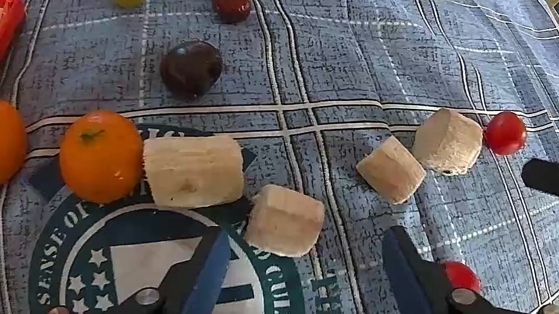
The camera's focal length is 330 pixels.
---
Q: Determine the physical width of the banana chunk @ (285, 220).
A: ~1.1 inches
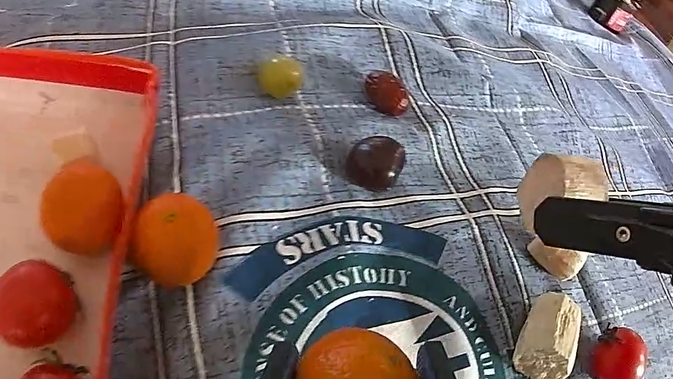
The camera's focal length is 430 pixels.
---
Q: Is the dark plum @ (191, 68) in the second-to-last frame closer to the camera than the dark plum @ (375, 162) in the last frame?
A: yes
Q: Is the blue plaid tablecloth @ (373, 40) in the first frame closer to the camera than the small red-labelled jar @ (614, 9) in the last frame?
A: yes
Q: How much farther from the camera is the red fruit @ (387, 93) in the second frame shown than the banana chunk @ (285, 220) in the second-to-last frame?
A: 4.6 inches
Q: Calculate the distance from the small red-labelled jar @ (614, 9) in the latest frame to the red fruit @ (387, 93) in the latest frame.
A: ~18.7 inches
